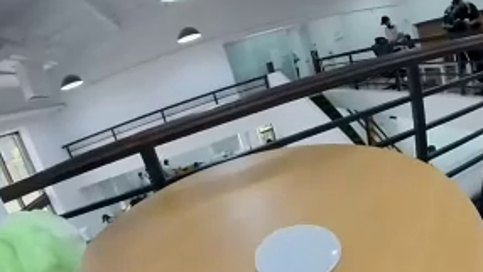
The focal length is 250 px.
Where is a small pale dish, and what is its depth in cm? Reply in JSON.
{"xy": [298, 255], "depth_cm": 43.0}
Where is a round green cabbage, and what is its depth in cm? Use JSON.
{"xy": [24, 259], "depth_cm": 11.5}
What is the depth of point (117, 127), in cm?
610.2
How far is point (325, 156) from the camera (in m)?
0.83
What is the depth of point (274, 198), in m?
0.67
